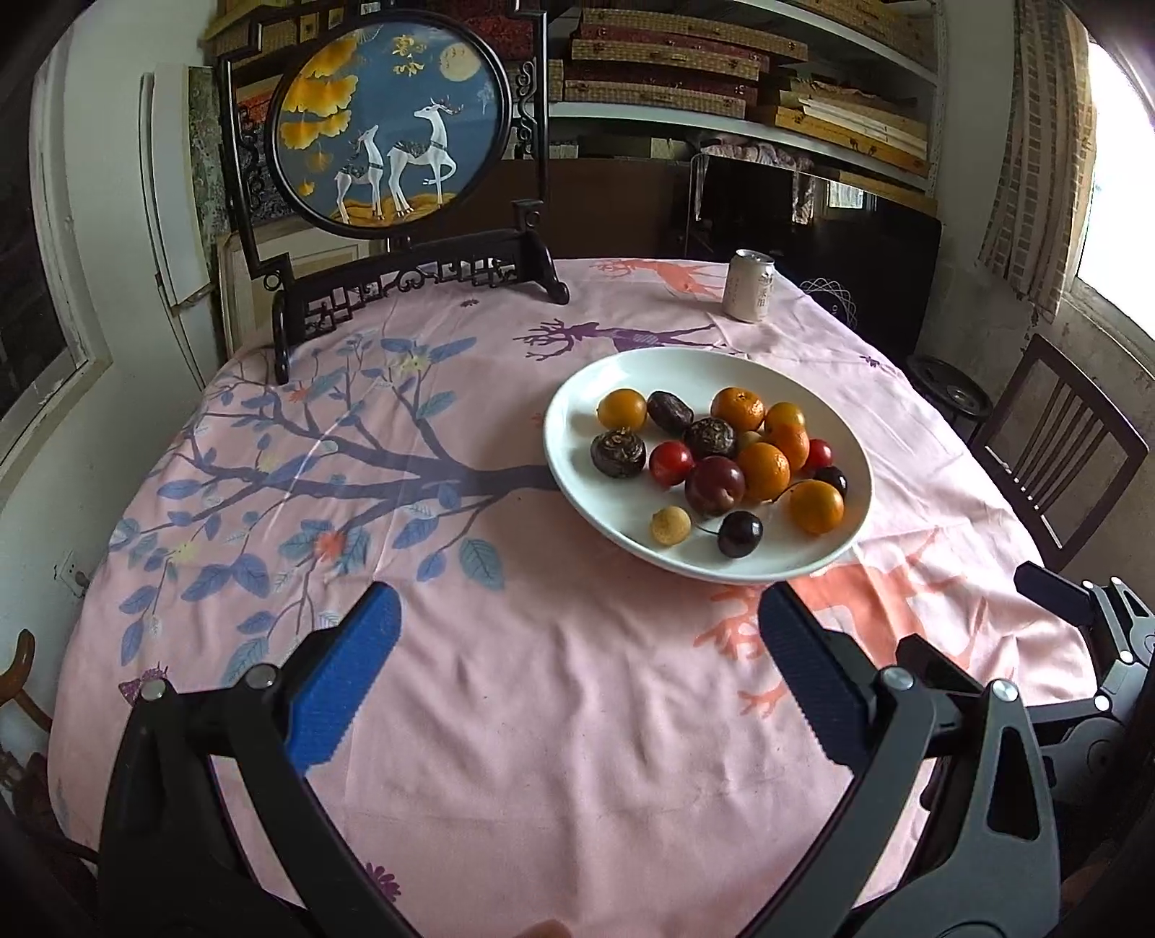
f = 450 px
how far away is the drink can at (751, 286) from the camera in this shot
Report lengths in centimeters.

51.5 centimetres

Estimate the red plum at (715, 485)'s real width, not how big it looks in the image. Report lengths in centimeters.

4.0 centimetres

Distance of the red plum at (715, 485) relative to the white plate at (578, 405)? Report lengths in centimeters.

13.6 centimetres

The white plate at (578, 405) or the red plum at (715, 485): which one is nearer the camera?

the red plum

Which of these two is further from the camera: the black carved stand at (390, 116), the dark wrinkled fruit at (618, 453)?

the black carved stand

